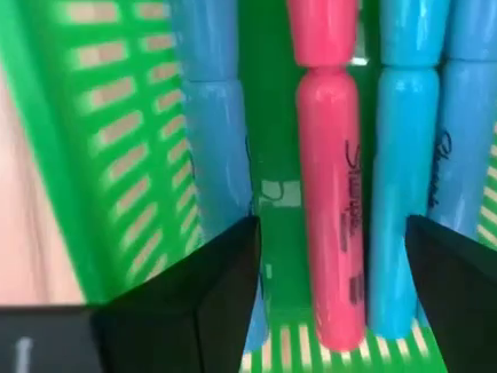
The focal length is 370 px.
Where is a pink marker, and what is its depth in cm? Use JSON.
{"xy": [328, 179], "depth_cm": 10.5}
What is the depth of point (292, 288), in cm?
14.1
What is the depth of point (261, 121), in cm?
11.5
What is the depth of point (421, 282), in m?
0.096
